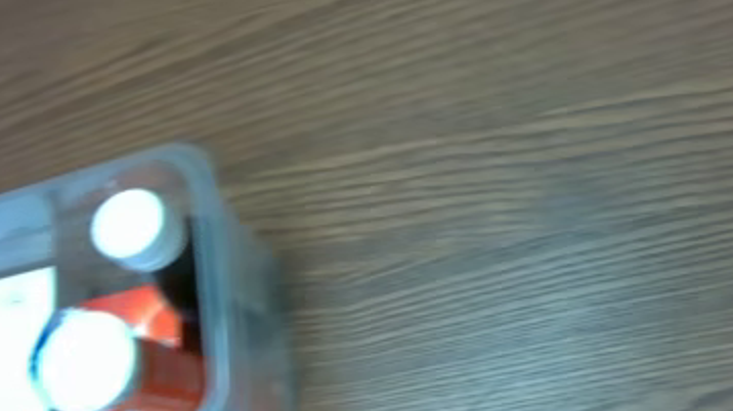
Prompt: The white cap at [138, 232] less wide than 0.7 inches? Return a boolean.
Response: False

